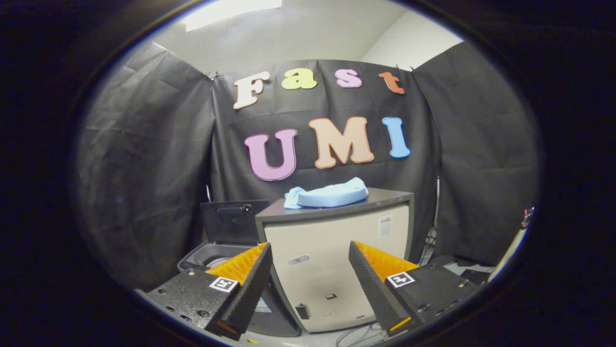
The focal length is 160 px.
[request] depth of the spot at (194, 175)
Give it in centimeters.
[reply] 63.8 centimeters
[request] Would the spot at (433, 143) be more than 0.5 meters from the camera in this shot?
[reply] yes
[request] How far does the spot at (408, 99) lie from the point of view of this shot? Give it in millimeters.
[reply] 832 millimeters
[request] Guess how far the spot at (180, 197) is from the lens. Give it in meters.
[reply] 0.543 meters
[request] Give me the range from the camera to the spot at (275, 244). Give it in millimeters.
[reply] 310 millimeters
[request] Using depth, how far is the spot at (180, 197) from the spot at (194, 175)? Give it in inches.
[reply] 6.1 inches
